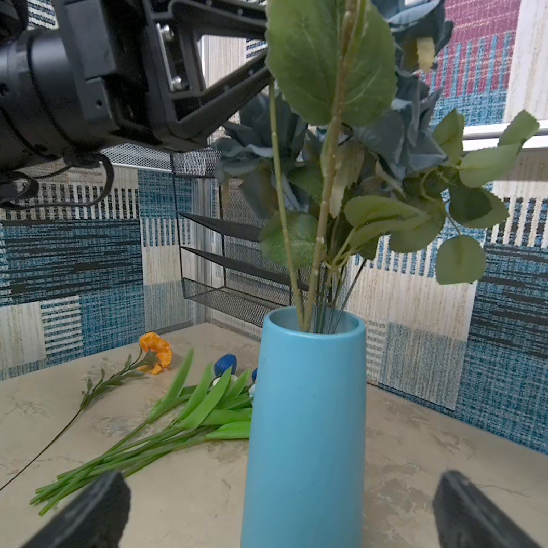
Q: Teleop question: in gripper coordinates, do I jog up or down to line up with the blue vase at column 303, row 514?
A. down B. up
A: A
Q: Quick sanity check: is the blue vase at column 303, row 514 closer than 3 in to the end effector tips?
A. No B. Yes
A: A
